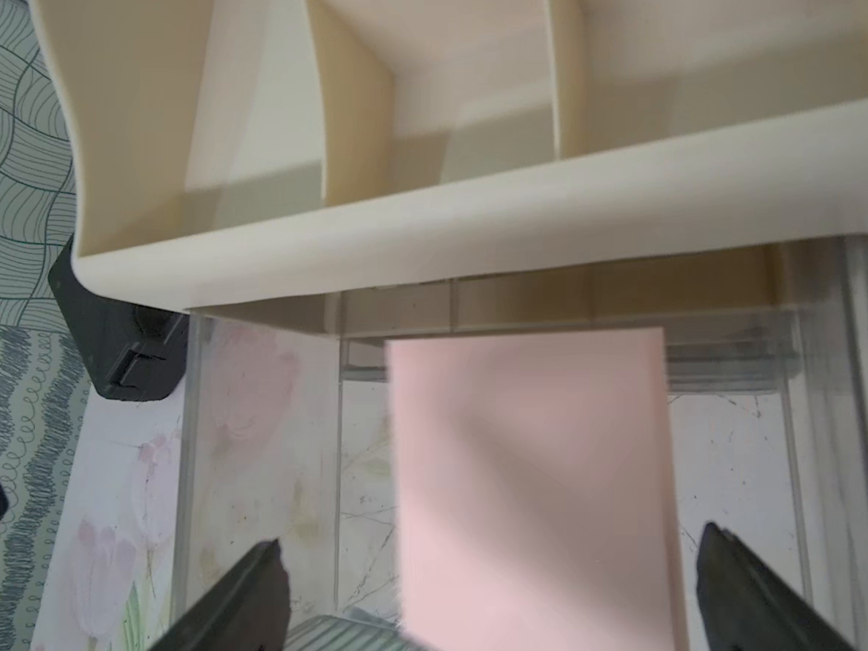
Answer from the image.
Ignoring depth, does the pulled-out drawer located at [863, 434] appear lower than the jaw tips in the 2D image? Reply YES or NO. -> NO
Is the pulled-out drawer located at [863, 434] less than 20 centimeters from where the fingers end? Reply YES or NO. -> YES
